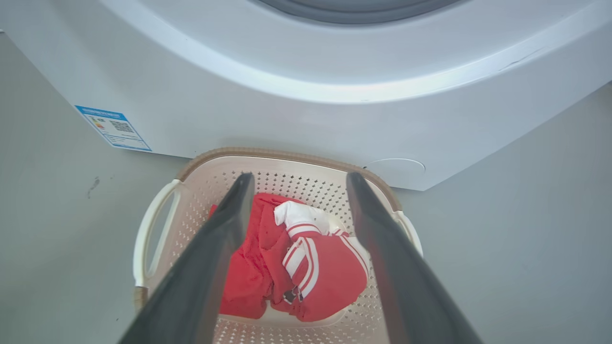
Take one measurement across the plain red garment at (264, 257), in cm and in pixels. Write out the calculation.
Real size ~ 18.2 cm
Opposite edges: (252, 318), (278, 196)
Apparent size = sqrt((278 - 252)**2 + (318 - 196)**2) = 125 px
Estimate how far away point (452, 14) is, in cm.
19.9
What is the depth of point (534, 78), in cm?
22.2
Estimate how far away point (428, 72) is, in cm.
24.8
